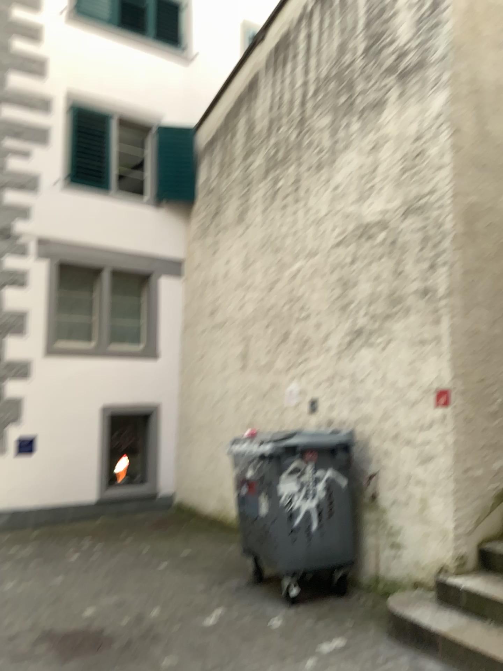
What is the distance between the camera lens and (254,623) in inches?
159

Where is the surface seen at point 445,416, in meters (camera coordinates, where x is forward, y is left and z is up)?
(4.02, -1.38, -0.59)

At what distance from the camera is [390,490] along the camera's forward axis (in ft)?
14.5

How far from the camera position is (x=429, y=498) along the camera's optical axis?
4.03 metres

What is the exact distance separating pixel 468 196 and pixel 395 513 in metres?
2.46

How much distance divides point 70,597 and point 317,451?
2.49 metres

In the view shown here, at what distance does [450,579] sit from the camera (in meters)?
3.76

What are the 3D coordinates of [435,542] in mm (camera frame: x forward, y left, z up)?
(3961, -1283, -1470)

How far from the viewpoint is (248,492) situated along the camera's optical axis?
16.0 ft

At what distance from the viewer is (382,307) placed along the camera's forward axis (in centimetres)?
468

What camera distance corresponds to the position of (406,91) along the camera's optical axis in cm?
470

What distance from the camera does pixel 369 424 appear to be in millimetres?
4734

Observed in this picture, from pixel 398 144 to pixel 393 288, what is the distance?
1244mm

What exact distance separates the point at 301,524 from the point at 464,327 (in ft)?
6.38

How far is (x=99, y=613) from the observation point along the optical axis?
4449 millimetres

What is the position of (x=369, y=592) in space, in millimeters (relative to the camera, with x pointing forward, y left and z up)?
(4367, -906, -2006)

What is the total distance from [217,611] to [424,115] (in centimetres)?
420
